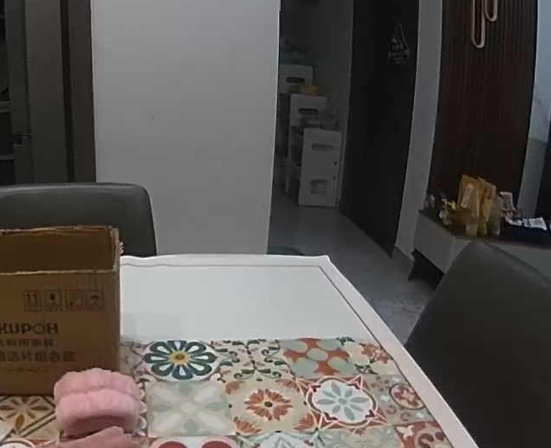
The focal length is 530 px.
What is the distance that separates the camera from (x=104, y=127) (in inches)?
64.14

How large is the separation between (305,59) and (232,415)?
164.06 inches

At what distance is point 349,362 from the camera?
678 mm

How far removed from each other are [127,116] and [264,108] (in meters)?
0.443

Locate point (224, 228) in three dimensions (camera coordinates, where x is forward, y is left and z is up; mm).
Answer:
(1834, 176, -17)

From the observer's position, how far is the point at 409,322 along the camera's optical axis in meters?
2.444

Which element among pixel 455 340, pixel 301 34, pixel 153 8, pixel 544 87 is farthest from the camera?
pixel 301 34

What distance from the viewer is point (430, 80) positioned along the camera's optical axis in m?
2.806

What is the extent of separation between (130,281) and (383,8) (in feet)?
10.177

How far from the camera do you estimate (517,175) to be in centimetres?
294.7

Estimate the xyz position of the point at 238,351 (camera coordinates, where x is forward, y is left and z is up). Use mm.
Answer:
(667, 45, -163)

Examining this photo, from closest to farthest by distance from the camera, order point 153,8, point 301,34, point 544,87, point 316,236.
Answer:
point 153,8 < point 544,87 < point 316,236 < point 301,34

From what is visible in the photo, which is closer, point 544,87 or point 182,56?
point 182,56

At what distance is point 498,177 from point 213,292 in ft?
8.397

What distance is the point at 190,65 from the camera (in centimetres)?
163.9

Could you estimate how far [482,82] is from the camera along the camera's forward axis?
2713 mm

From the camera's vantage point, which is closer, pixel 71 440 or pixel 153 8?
pixel 71 440

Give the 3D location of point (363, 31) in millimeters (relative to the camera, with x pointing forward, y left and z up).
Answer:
(3661, -700, 1393)

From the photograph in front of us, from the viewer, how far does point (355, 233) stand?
3636 millimetres

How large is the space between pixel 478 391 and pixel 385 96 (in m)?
2.915

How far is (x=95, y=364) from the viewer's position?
51.9 cm

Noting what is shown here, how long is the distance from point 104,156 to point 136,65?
31.6 centimetres

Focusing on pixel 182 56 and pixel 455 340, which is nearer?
pixel 455 340
